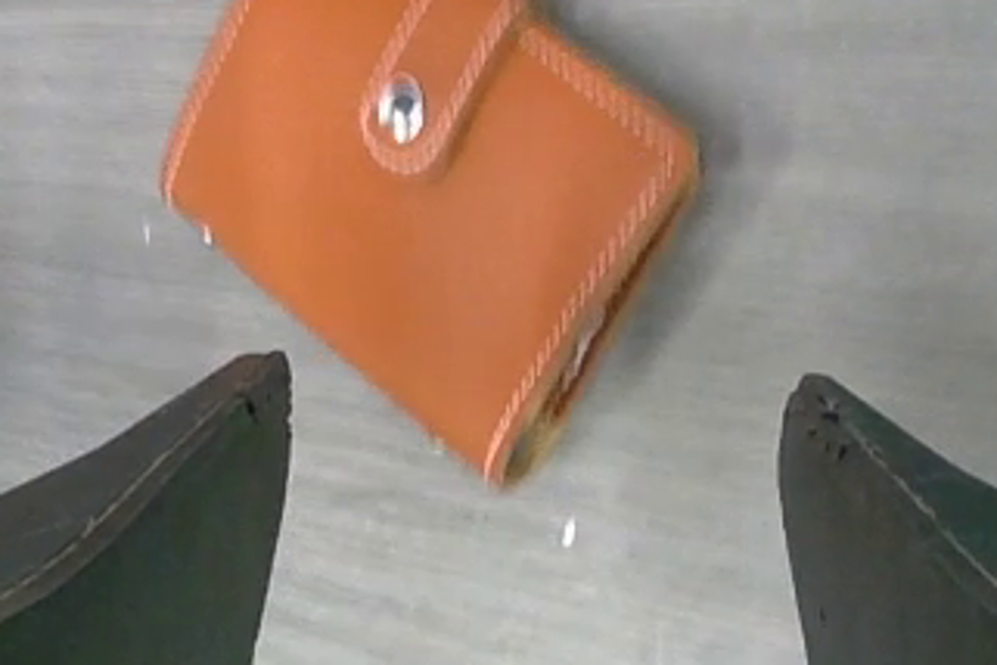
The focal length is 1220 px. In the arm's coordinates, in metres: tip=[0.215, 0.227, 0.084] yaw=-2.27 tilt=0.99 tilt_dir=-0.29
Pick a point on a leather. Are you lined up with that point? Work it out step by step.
Leather: pixel (467, 259)
Going straight down, the gripper lands at: (759, 354)
Gap right in the picture: about -0.047 m
Gap up in the picture: about 0.017 m
Picture right, in the arm's axes = (cos(yaw), sin(yaw)) = (cos(-2.27), sin(-2.27)) = (-0.644, -0.765)
Picture up, in the arm's axes = (-sin(yaw), cos(yaw)) = (0.765, -0.644)
Move = gap right * picture right + gap up * picture up = -0.047 * (-0.644, -0.765) + 0.017 * (0.765, -0.644) = (0.043, 0.025) m
Target = tip + move = (0.215, 0.227) + (0.043, 0.025) = (0.258, 0.252) m
Distance to move = sqrt(0.043^2 + 0.025^2) = 0.050 m
Lined up (within 0.02 m)? 0.050 >= 0.02, so no
